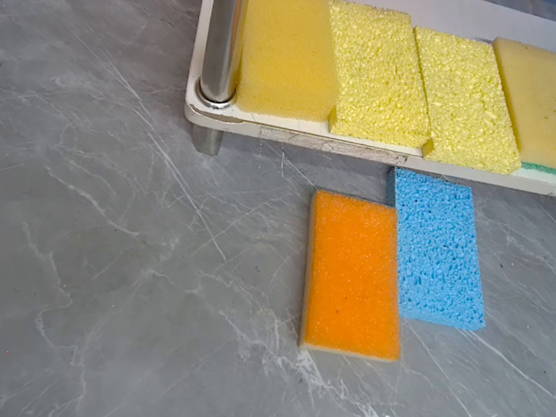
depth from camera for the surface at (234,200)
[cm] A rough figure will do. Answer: approx. 36 cm
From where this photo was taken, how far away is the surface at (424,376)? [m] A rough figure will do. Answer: approx. 0.34 m
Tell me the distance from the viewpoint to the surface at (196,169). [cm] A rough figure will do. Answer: approx. 36 cm
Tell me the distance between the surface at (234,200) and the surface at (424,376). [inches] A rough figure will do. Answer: approx. 8 in
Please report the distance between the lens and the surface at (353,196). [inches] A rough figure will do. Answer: approx. 15 in
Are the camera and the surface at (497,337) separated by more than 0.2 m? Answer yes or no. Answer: yes
